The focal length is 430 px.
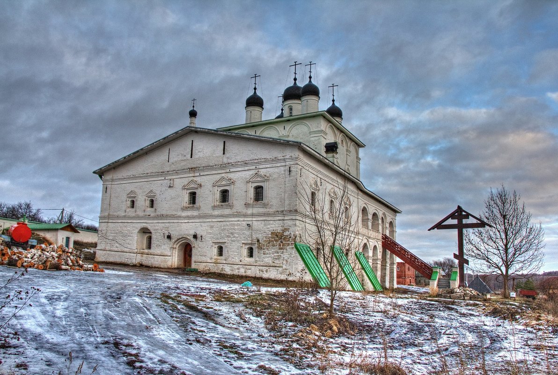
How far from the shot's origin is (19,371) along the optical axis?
5.15 meters

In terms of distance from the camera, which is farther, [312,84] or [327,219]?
[312,84]

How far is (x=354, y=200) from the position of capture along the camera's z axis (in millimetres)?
27438

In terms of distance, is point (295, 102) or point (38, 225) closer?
point (38, 225)

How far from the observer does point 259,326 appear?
27.9 ft

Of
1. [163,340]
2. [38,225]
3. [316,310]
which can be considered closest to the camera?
[163,340]

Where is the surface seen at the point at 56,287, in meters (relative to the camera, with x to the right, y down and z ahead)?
(-5.53, 2.48, 10.73)

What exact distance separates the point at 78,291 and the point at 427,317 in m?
9.03

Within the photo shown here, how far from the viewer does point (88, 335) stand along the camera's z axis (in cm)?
681

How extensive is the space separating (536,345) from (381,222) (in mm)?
25313

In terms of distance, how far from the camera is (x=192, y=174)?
2344 cm

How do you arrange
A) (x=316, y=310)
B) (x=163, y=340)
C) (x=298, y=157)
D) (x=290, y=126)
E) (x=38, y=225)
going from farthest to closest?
1. (x=290, y=126)
2. (x=38, y=225)
3. (x=298, y=157)
4. (x=316, y=310)
5. (x=163, y=340)

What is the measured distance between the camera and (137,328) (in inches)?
294

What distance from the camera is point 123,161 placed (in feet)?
84.7

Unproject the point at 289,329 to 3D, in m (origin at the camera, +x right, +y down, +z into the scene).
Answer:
(0.21, 2.78, 8.46)

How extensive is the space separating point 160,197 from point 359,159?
16537mm

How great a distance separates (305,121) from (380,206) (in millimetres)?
9967

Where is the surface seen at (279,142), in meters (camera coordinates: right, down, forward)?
(0.03, -2.18, 20.91)

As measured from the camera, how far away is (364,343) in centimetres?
794

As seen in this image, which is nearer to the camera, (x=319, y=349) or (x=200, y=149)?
(x=319, y=349)

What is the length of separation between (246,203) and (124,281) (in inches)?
350

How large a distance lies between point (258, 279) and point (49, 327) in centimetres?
1329

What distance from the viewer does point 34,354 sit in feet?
18.9
